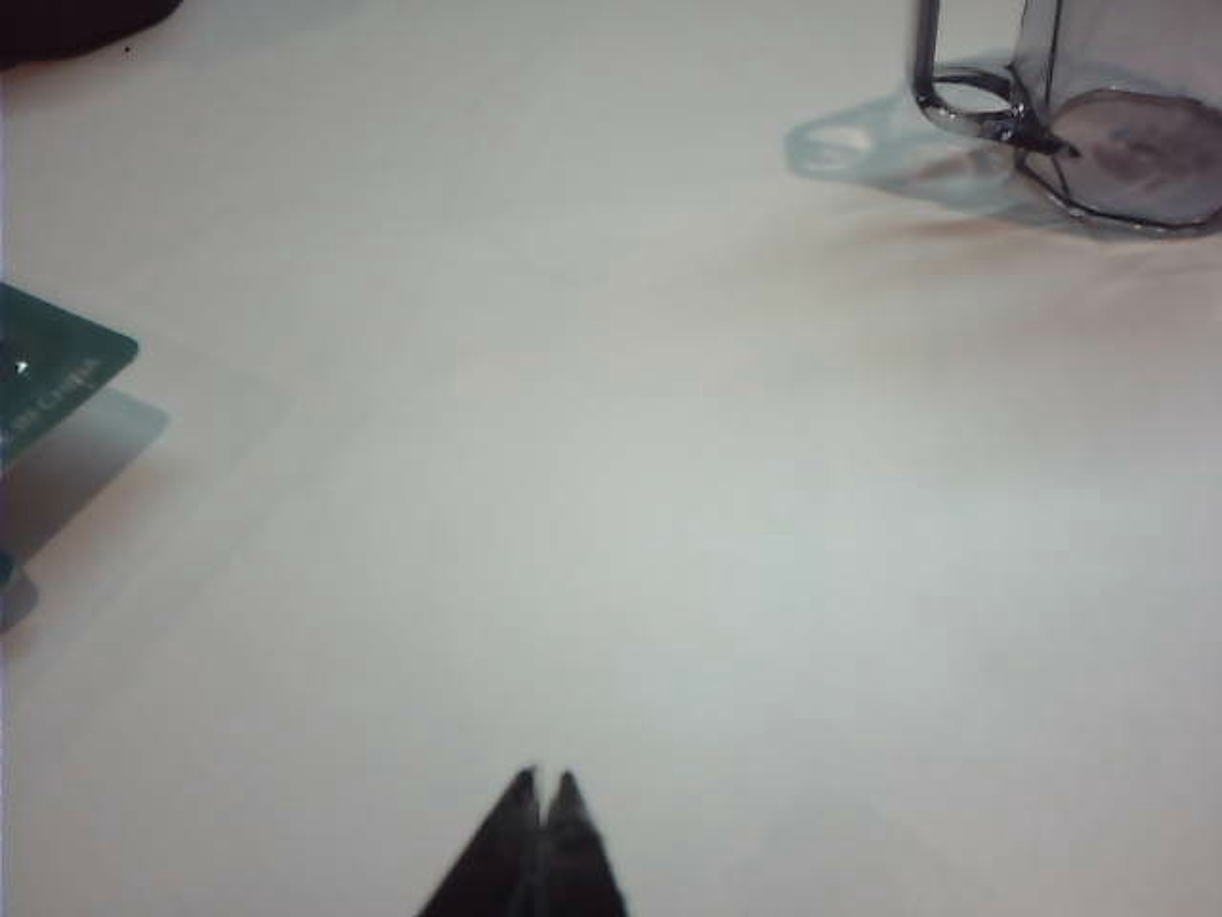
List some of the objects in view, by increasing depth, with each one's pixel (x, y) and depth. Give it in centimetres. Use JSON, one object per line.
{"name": "black plastic object", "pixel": [52, 360], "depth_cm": 17.7}
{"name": "clear glass mug", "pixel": [1154, 214], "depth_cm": 20.5}

